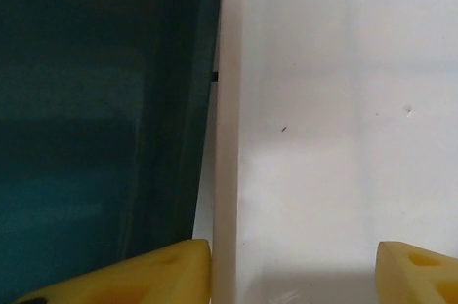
For the fingertips to be even with the dark teal tub at pixel <85, 78>, the arm must advance 71 millimetres.
Relative to where the gripper currently aims, the dark teal tub at pixel <85, 78> lies 80 millimetres left and 20 millimetres up.
